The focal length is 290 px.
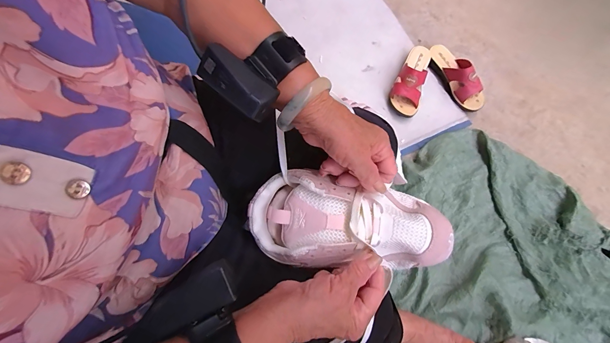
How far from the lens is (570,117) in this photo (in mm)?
862

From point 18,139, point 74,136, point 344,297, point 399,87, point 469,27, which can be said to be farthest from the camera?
point 469,27

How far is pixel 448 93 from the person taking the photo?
862mm

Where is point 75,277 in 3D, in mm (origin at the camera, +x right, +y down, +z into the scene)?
(-150, 69, 190)

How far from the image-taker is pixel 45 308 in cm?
17.5

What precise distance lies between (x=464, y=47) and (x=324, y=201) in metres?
0.869

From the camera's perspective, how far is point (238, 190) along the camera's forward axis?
0.413 metres

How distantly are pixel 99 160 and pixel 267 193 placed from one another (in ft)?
0.578

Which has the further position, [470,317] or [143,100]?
[470,317]

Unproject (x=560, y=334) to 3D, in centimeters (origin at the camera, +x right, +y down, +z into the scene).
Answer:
(59.4, 38.0, 67.6)

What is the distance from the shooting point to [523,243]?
72.1 centimetres

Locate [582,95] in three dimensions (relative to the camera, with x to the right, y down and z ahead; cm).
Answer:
(82.8, -22.8, 86.7)

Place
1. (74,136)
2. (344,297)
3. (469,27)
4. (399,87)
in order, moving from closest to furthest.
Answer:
(74,136), (344,297), (399,87), (469,27)

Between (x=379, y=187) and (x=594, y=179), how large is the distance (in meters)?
0.894

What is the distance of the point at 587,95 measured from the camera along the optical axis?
0.865m

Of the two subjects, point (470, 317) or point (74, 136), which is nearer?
point (74, 136)

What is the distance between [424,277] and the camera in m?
0.693

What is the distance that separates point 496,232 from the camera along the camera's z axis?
73.2 cm

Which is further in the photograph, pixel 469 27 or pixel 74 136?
pixel 469 27

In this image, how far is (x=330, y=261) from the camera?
31.9 centimetres

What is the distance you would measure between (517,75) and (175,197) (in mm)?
998

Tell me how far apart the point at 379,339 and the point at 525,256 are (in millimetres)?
576

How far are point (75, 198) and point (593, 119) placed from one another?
122.2 cm
